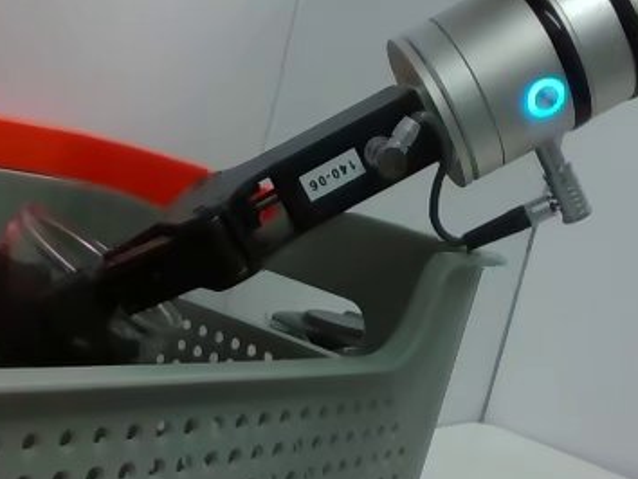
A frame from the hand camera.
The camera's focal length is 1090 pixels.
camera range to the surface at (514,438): 0.980 meters
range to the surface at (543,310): 0.990 meters
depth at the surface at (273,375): 0.296 meters
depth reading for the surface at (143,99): 0.592 meters
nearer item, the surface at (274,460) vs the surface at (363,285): the surface at (274,460)
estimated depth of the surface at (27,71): 0.532 meters
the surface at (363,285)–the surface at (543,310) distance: 0.556 meters
